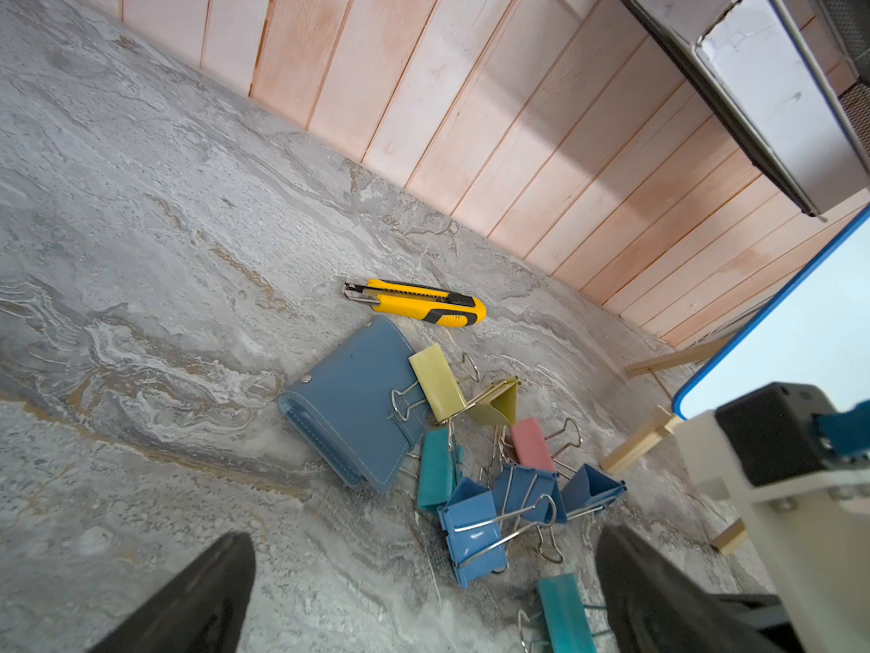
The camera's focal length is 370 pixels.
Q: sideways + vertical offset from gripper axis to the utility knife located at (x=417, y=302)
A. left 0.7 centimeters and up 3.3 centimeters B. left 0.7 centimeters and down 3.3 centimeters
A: B. left 0.7 centimeters and down 3.3 centimeters
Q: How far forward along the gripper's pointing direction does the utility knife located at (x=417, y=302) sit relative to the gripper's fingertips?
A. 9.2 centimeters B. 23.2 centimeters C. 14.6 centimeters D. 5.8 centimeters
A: B. 23.2 centimeters
